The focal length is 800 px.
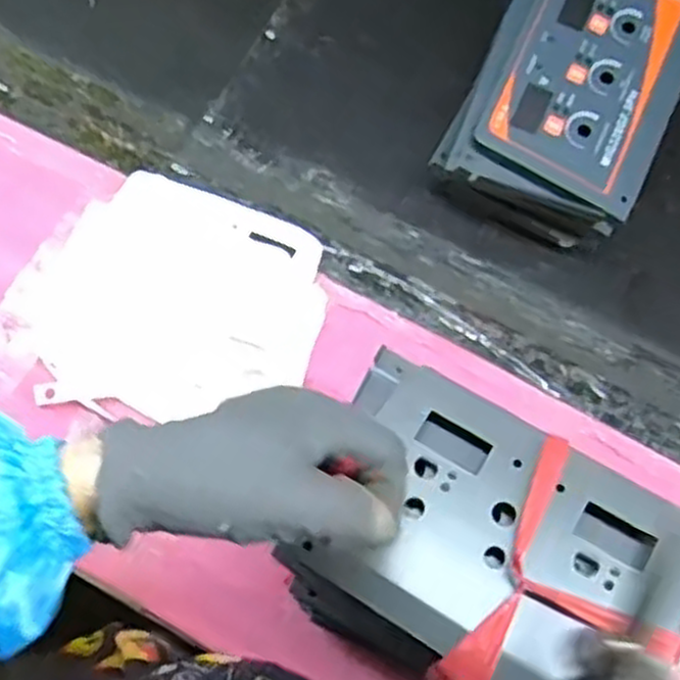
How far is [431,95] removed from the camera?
2.342 feet

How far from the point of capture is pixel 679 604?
398mm

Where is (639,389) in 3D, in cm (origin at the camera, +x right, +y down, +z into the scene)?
(23.5, 3.9, 62.8)

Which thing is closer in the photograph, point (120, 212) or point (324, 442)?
point (324, 442)

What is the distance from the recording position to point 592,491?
42.0cm

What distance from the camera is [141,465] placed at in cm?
32.3

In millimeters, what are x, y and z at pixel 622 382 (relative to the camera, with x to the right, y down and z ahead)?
(223, 33, 631)

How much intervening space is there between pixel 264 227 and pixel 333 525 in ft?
1.226

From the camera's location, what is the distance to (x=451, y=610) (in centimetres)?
40.3

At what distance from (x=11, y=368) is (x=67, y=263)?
0.306ft

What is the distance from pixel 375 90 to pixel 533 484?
1.403 feet

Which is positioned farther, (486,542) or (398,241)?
(398,241)

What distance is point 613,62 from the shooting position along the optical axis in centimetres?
60.8

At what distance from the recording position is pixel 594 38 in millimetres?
614

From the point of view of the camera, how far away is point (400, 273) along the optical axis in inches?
25.91

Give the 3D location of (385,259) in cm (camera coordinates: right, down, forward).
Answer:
(3.8, -6.6, 66.0)

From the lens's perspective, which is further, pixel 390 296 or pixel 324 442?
pixel 390 296

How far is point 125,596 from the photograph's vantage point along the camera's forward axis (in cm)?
57.1

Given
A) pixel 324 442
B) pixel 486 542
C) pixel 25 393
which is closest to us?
pixel 324 442

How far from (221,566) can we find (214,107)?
15.16 inches

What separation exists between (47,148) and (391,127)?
0.981 ft

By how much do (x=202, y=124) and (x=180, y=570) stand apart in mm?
370

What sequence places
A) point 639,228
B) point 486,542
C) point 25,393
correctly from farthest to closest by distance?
point 639,228 → point 25,393 → point 486,542
